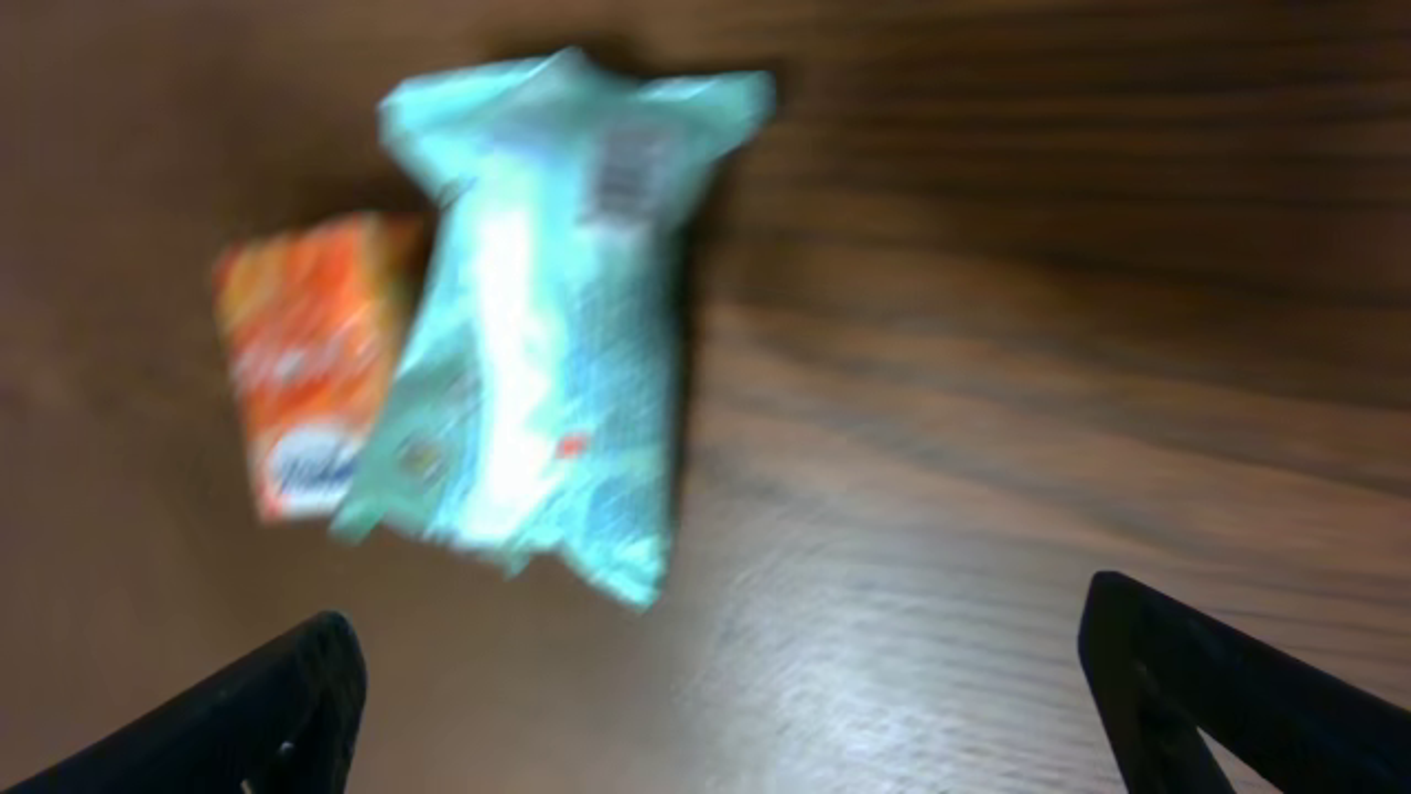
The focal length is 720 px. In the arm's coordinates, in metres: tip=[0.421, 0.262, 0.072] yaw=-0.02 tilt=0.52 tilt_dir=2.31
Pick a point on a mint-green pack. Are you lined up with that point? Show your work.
Mint-green pack: at (561, 153)
Going straight down, the gripper lands at: (821, 527)
Error right in the picture: about -0.043 m
Error up in the picture: about 0.079 m
Picture right, in the arm's axes = (cos(yaw), sin(yaw)) = (cos(-0.02), sin(-0.02)) = (1.000, -0.020)
Picture up, in the arm's axes = (-sin(yaw), cos(yaw)) = (0.020, 1.000)
Move = error right * picture right + error up * picture up = -0.043 * (1.000, -0.020) + 0.079 * (0.020, 1.000) = (-0.041, 0.080) m
New position = tip + move = (0.421, 0.262) + (-0.041, 0.080) = (0.380, 0.342) m
Length of the move = sqrt((-0.041)^2 + 0.080^2) = 0.090 m
Lined up (within 0.02 m)? 0.090 >= 0.02, so no
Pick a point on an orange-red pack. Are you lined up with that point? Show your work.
Orange-red pack: at (311, 285)
Going straight down, the gripper lands at: (821, 527)
Error right in the picture: about -0.120 m
Error up in the picture: about 0.057 m
Picture right, in the arm's axes = (cos(yaw), sin(yaw)) = (cos(-0.02), sin(-0.02)) = (1.000, -0.020)
Picture up, in the arm's axes = (-sin(yaw), cos(yaw)) = (0.020, 1.000)
Move = error right * picture right + error up * picture up = -0.120 * (1.000, -0.020) + 0.057 * (0.020, 1.000) = (-0.119, 0.059) m
New position = tip + move = (0.421, 0.262) + (-0.119, 0.059) = (0.302, 0.321) m
Length of the move = sqrt((-0.119)^2 + 0.059^2) = 0.133 m
Lined up (within 0.02 m)? 0.133 >= 0.02, so no
